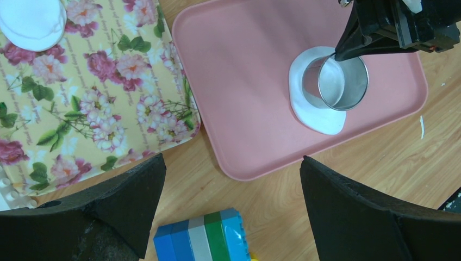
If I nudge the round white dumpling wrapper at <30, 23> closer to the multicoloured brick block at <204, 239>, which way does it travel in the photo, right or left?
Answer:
Right.
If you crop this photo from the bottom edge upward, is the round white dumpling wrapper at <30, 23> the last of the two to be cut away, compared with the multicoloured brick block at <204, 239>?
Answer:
Yes.
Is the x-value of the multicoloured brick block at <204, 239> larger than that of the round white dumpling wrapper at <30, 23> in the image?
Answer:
Yes.
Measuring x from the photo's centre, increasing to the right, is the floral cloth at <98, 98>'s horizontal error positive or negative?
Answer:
Negative.
